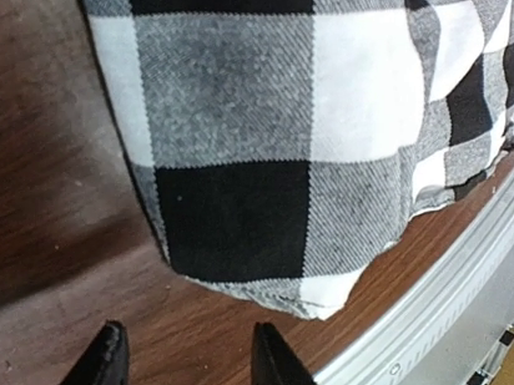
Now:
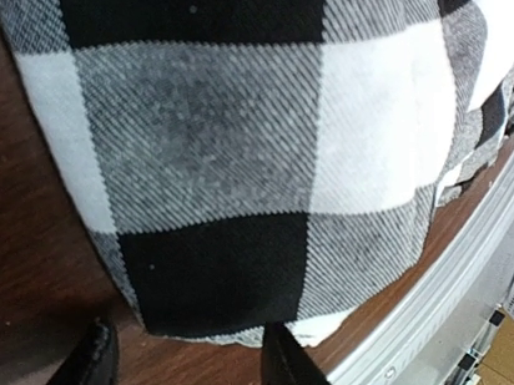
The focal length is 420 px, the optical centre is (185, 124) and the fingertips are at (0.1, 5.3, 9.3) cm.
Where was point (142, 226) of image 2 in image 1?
[175, 162]
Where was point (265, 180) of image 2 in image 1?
[273, 125]
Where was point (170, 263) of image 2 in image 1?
[194, 196]
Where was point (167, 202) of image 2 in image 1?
[196, 143]
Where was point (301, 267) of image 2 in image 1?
[304, 213]
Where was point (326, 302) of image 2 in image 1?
[328, 258]
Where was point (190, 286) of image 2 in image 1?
[210, 221]
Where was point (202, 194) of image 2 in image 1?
[224, 140]
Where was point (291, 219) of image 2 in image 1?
[295, 167]
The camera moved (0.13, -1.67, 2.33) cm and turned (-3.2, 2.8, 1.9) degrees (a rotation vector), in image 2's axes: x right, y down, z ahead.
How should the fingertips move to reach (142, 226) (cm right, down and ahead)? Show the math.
Match in image 1: (175, 162)
Lens distortion: small
With the camera's turn undone = (175, 162) rotated by (3.2, -2.8, -1.9) degrees = (155, 139)
Shift in y = 139 - 226 = -87 px
Pixels from centre = 139 - 124 = 15 px
Depth = (focal length · move down - pixels from centre · move ahead) / shift = (420 · (-1.67) - 15 · 2.33) / (-87) = (-701.4 - 34.95) / (-87) = -736.35 / (-87) = 8.5 cm
Right of the camera = (x - centre x) · depth / focal length = (142 - 185) · 8.5 / 420 = -0.9 cm
Down from the camera = (y - centre y) · depth / focal length = (226 - 124) · 8.5 / 420 = 2.1 cm
Offset = (right, down, depth) - fingertips = (-0.9, 2.1, 8.5) - (0.1, 5.3, 9.3) = (-1.0, -3.2, -0.8) cm
Would closing now pinch that exact spot? no
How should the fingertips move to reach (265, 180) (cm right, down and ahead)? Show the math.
Match in image 1: (273, 125)
Lens distortion: small
With the camera's turn undone = (273, 125) rotated by (3.2, -2.8, -1.9) degrees = (251, 99)
Shift in y = 99 - 180 = -81 px
Pixels from centre = 99 - 124 = -25 px
Depth = (focal length · move down - pixels from centre · move ahead) / shift = (420 · (-1.67) - (-25) · 2.33) / (-81) = (-701.4 - (-58.25)) / (-81) = -643.15 / (-81) = 7.9 cm
Right of the camera = (x - centre x) · depth / focal length = (265 - 185) · 7.9 / 420 = 1.5 cm
Down from the camera = (y - centre y) · depth / focal length = (180 - 124) · 7.9 / 420 = 1.1 cm
Offset = (right, down, depth) - fingertips = (1.5, 1.1, 7.9) - (0.1, 5.3, 9.3) = (1.4, -4.2, -1.4) cm
Would closing now pinch that exact spot? no
